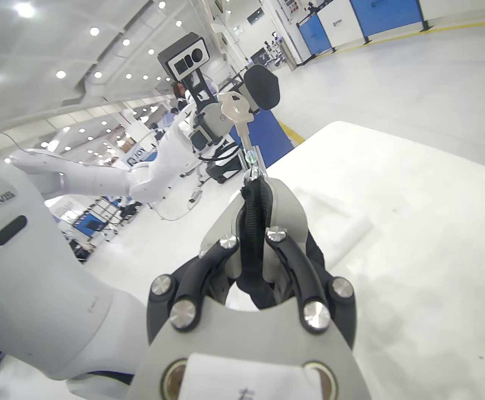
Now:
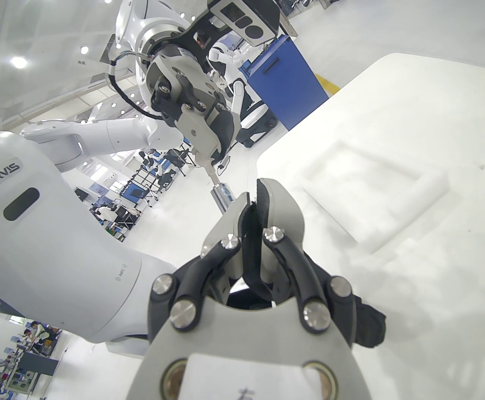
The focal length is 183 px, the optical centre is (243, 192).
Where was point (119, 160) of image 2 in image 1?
hidden
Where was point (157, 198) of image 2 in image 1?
[117, 231]
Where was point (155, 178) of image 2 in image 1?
[117, 209]
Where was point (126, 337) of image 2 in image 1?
[90, 375]
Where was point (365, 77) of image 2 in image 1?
[316, 138]
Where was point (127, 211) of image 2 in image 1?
[79, 245]
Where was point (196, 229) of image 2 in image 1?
[160, 265]
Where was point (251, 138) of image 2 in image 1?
[224, 174]
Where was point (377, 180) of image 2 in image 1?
[323, 219]
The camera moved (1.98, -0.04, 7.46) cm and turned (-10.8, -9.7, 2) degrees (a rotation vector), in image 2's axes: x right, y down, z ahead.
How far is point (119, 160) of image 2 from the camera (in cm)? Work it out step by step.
In image 1: hidden, so can't triangulate
Depth by eye ≈ 548.6 cm
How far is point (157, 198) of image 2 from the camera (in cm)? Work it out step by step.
In image 1: (117, 231)
Lens distortion: small
Corrected for the turn = (117, 231) rotated by (10.8, 9.7, -2) degrees = (161, 197)
Disparity in x = 161 - 157 = 4 px, too small to triangulate
Depth by eye ≈ 518.6 cm
